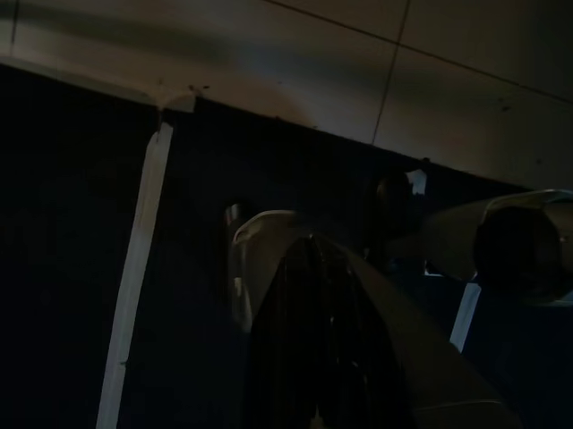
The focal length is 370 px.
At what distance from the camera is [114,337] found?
0.637 m

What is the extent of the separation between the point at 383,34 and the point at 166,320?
64.0 cm

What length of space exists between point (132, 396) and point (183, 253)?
11.43 inches

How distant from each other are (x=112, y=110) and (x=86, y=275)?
0.282 m

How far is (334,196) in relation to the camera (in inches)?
25.91

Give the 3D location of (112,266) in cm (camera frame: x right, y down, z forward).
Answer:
(-30.4, 9.0, 61.7)

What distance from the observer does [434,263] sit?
43.5 centimetres

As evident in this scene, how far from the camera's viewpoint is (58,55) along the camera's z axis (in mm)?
552

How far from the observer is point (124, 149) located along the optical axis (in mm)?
589

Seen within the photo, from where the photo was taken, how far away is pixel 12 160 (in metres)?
0.565

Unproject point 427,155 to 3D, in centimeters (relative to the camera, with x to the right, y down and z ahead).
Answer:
(26.0, -11.0, 67.9)

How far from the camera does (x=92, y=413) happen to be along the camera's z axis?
0.654 m

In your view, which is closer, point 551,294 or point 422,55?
point 551,294

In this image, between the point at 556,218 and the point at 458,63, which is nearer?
the point at 556,218

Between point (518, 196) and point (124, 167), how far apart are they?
1.821 feet

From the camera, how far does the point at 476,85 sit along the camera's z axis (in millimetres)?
681

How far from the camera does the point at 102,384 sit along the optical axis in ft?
2.130

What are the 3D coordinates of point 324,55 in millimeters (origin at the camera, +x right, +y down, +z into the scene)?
(60, -273, 620)

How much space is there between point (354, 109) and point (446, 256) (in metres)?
0.343

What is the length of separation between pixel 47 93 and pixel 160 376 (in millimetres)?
521

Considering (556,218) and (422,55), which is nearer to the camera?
(556,218)
